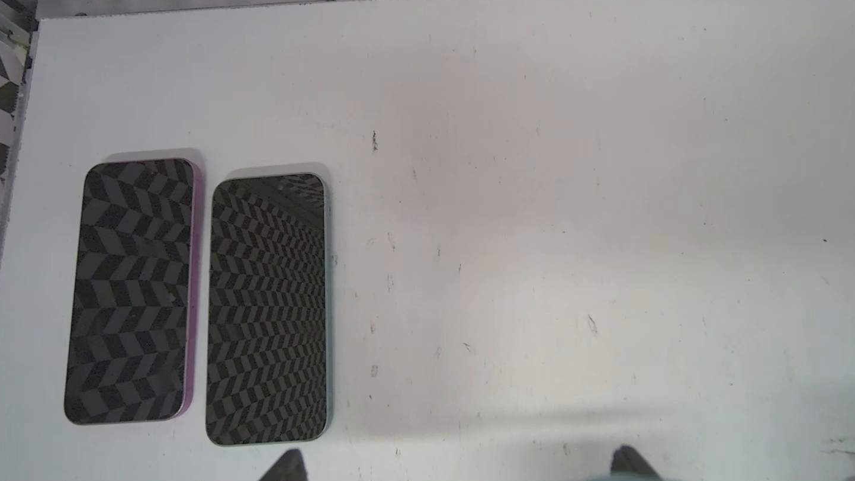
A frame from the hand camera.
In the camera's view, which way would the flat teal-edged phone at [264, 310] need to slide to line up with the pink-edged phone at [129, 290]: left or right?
left
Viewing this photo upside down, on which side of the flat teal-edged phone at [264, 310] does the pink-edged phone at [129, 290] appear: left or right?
right
